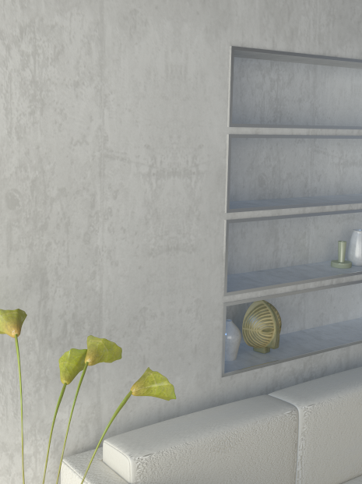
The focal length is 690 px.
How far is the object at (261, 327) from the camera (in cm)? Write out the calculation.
Edges: (261, 300), (261, 353)
Actual size ≈ 17.7 cm
Size in pixels = 353 − 300 = 53 px
Distance = focal length × actual size ÷ size in pixels = 690 × 17.7 ÷ 53 = 230.4 cm
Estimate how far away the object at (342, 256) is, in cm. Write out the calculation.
Edges: (341, 240), (341, 268)
Actual size ≈ 10.4 cm
Size in pixels = 268 − 240 = 28 px
Distance = focal length × actual size ÷ size in pixels = 690 × 10.4 ÷ 28 = 256.3 cm
